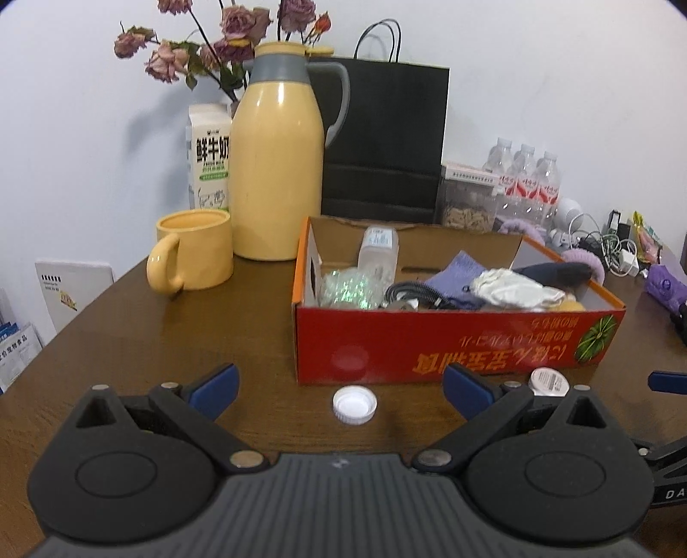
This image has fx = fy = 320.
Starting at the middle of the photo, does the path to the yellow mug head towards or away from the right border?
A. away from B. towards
A
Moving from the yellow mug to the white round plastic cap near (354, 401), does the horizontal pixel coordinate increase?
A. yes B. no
A
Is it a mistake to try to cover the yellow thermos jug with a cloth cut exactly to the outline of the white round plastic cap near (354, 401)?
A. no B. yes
B
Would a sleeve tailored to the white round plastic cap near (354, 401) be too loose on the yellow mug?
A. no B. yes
A
